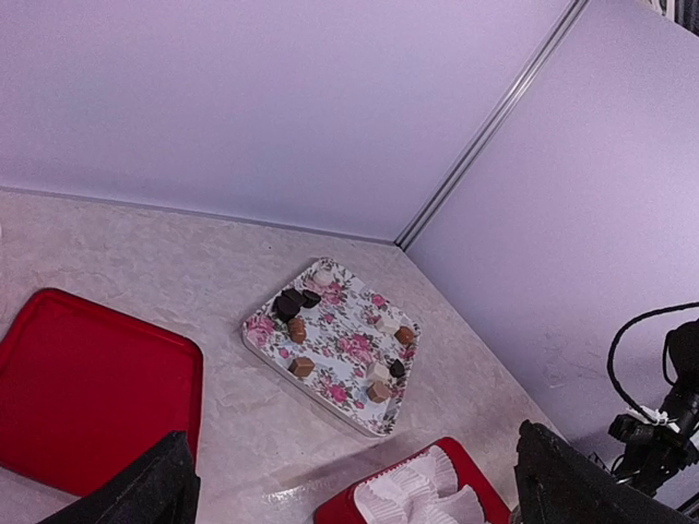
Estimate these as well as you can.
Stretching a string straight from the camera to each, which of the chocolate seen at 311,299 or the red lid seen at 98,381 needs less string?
the red lid

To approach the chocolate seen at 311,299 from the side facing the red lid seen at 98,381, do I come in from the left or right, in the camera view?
left

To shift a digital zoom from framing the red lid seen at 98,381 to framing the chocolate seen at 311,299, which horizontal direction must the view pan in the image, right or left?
right

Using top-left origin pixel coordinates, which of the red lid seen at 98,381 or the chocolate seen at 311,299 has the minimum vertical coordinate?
the chocolate

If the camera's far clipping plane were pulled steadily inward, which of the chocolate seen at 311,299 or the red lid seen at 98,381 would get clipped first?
the chocolate

